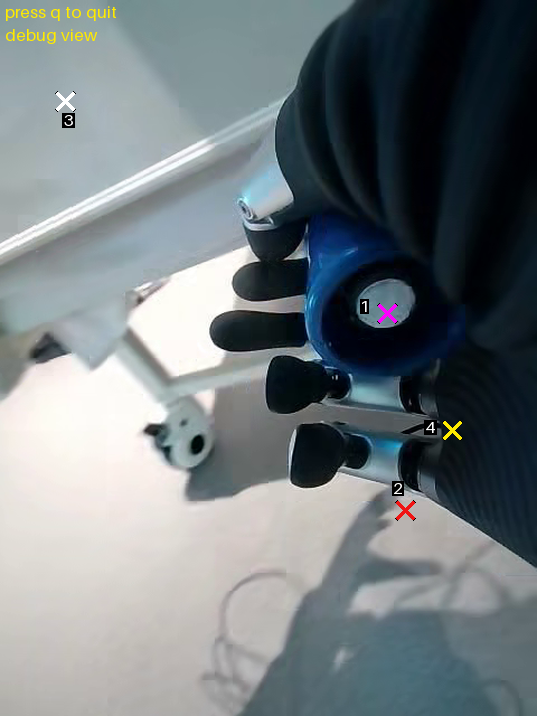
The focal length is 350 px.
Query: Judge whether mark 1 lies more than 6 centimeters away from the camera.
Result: yes
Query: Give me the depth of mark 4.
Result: 8.4 centimeters
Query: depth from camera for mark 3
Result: 18.8 centimeters
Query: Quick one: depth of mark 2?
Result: 46.1 centimeters
